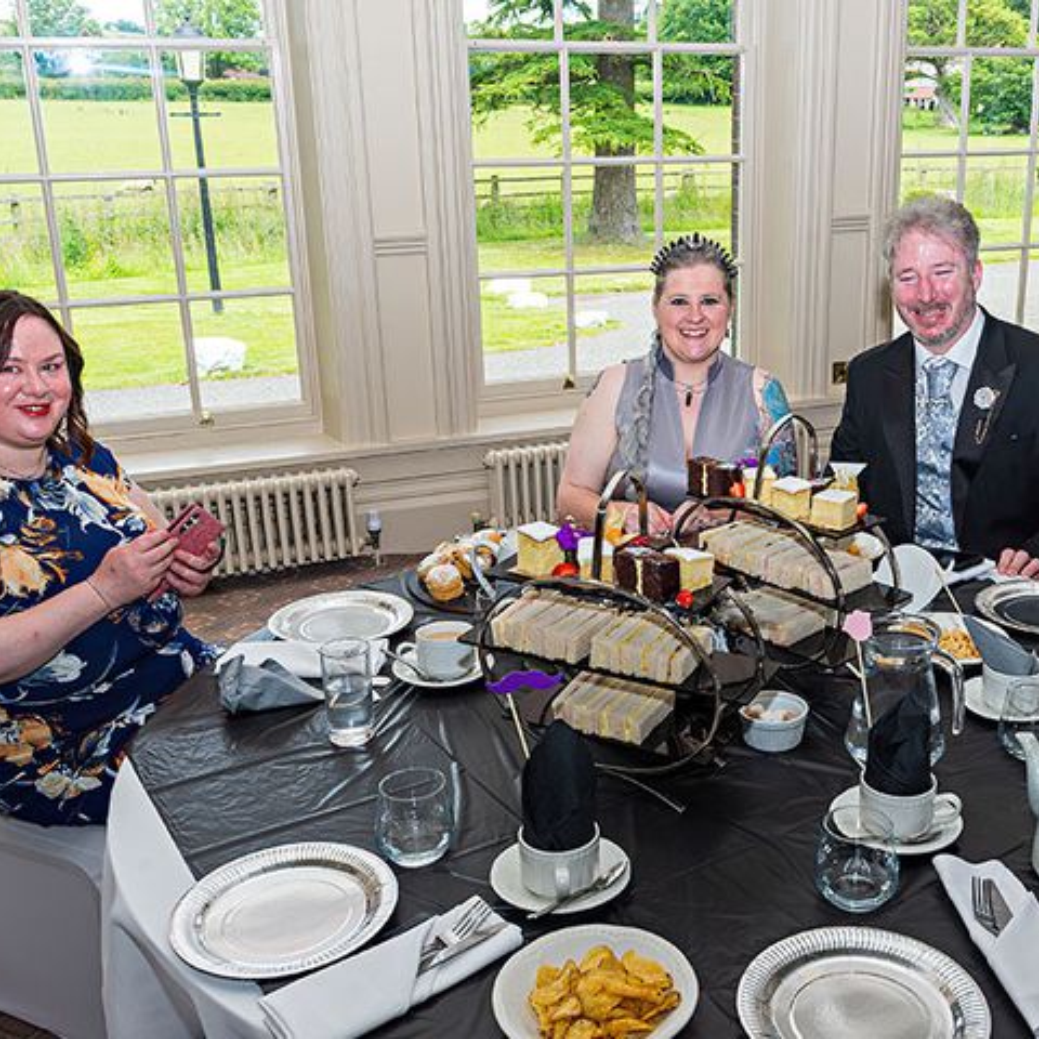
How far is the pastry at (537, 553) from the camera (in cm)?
182.2
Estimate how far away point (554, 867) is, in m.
1.40
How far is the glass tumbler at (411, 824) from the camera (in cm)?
149.9
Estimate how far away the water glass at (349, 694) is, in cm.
182.0
